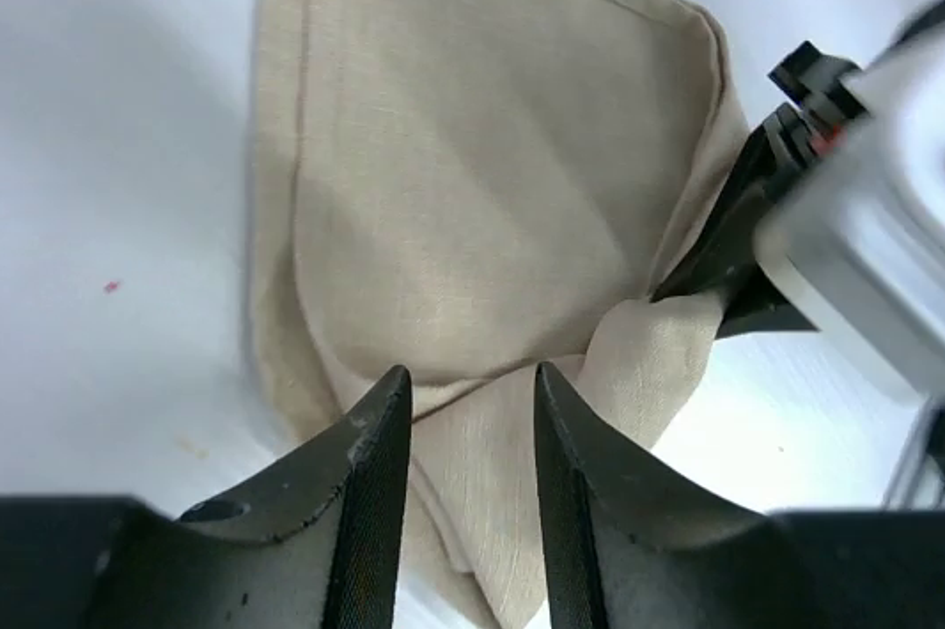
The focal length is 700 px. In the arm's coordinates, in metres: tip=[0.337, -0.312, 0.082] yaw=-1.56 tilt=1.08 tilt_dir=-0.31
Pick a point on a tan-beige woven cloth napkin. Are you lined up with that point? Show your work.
Tan-beige woven cloth napkin: at (502, 124)
Where the gripper would land if lowered straight down: (349, 376)
Error right in the image ≈ 0.054 m
Error up in the image ≈ 0.088 m
Image right, in the arm's axes = (cos(yaw), sin(yaw)) = (cos(-1.56), sin(-1.56)) = (0.011, -1.000)
Image up, in the arm's axes = (-sin(yaw), cos(yaw)) = (1.000, 0.011)
Move = error right × image right + error up × image up = 0.054 × (0.011, -1.000) + 0.088 × (1.000, 0.011) = (0.089, -0.053) m
New position = tip + move = (0.337, -0.312) + (0.089, -0.053) = (0.426, -0.365) m
Distance to move = √(0.089² + (-0.053)²) = 0.104 m
Lined up (within 0.02 m)? 0.104 ≥ 0.02, so no
